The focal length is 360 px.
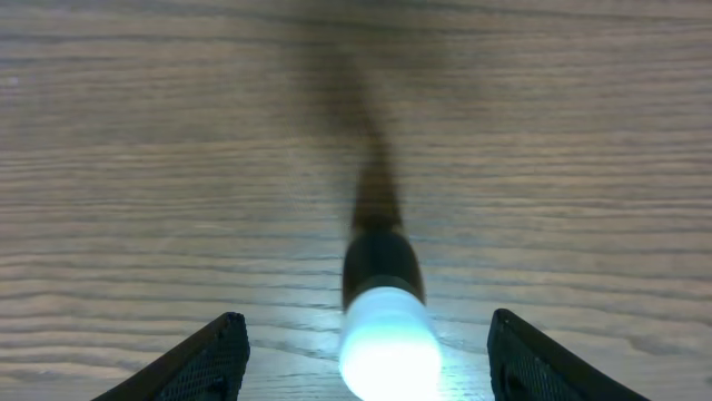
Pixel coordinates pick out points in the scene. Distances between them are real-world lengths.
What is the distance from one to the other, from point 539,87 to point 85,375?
332 mm

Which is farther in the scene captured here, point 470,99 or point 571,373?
point 470,99

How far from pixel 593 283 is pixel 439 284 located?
0.302ft

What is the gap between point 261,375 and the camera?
0.743 feet

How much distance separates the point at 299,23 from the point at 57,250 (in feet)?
0.67

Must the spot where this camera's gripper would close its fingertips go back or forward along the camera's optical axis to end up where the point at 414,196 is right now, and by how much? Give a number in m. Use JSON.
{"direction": "forward", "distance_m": 0.118}

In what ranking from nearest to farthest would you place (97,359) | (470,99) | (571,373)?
(571,373), (470,99), (97,359)

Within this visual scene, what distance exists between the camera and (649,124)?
20.6 cm

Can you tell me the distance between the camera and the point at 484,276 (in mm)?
217

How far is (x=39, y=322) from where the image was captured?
22.8cm

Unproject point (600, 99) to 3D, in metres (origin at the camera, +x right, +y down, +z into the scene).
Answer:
(0.138, -0.058, 0.205)

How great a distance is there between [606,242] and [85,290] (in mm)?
321

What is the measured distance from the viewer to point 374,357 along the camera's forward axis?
104 mm

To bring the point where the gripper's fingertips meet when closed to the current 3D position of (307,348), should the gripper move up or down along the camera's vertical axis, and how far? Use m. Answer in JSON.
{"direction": "down", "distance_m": 0.057}

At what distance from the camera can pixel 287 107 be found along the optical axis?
0.692 feet

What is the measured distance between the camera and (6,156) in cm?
21.9

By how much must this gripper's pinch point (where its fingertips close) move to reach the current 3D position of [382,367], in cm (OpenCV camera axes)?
(0.8, 1.4, 0.9)

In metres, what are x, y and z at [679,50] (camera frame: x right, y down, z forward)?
(0.180, -0.085, 0.201)

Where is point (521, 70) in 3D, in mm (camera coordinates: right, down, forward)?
(93, -74, 205)

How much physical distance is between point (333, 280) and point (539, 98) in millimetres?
160

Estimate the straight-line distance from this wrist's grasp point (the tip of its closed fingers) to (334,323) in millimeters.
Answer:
134

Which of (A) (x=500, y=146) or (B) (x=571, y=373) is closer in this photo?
(B) (x=571, y=373)

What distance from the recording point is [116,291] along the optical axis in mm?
224

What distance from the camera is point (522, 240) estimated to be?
214 millimetres

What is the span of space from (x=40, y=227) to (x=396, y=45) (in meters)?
0.24

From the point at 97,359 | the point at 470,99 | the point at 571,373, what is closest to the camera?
the point at 571,373

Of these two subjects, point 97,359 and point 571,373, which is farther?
point 97,359
